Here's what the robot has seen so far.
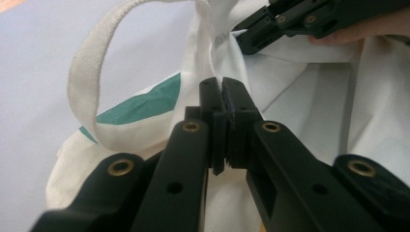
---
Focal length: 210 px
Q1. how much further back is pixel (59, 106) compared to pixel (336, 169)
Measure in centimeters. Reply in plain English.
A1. I'd say 12.3 centimetres.

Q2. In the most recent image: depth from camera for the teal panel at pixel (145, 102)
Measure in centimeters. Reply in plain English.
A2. I'd estimate 18.1 centimetres.

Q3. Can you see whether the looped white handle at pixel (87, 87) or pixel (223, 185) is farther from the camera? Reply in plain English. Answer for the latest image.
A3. Pixel (223, 185) is deeper.

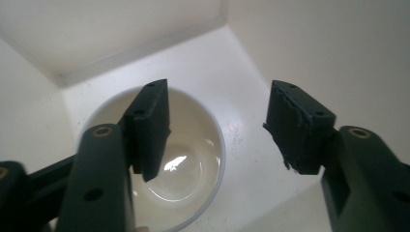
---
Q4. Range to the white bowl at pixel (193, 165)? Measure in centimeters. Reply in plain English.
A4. I'd say 19.8 centimetres.

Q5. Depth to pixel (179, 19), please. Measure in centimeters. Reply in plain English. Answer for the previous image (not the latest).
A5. It's about 25.7 centimetres away.

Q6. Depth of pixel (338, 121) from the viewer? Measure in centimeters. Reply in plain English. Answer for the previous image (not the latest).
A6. Its depth is about 20.7 centimetres.

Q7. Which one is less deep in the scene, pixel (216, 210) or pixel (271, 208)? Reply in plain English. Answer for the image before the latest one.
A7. Pixel (271, 208) is closest.

